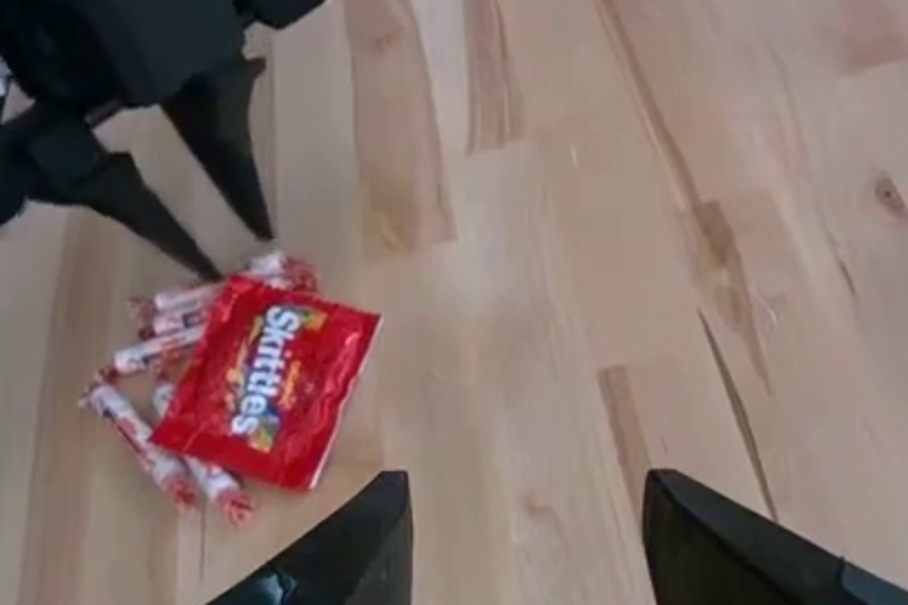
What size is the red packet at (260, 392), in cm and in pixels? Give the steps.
Real size ~ 8.1 cm
Edges: (231, 469), (299, 294)
Apparent size = sqrt((299 - 231)**2 + (469 - 294)**2) = 188 px
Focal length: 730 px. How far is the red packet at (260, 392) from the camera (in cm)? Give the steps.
Distance from the camera = focal length * real size / apparent size = 730 * 8.1 / 188 = 31.5 cm
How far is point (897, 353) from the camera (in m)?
0.25
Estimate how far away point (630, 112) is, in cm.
33.2
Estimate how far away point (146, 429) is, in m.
0.31
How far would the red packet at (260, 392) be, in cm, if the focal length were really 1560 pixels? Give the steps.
Distance from the camera = focal length * real size / apparent size = 1560 * 8.1 / 188 = 67.2 cm
